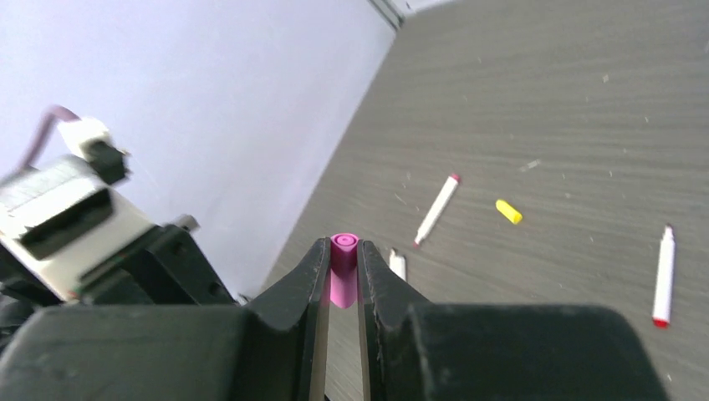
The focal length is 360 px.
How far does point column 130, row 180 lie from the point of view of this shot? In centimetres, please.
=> About 61.5 cm.
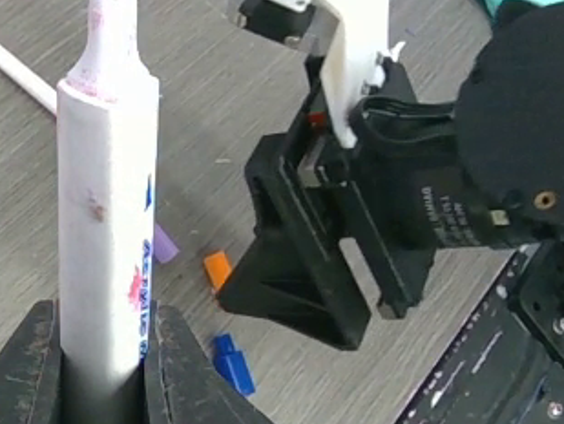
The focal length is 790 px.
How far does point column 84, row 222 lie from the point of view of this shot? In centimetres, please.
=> About 9.6 cm.
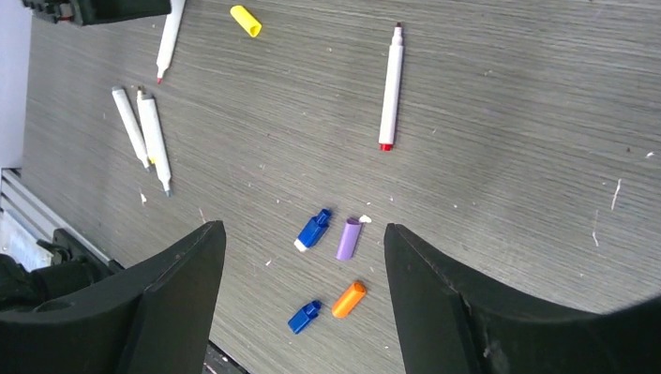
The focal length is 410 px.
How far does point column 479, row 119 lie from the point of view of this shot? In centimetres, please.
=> About 25.6 cm.
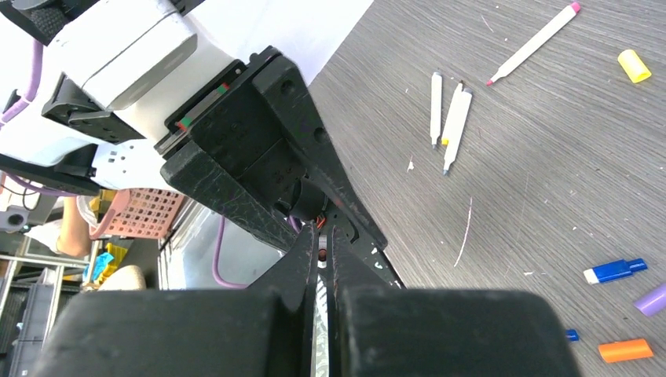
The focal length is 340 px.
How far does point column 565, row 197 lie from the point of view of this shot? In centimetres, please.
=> About 31.7 cm.
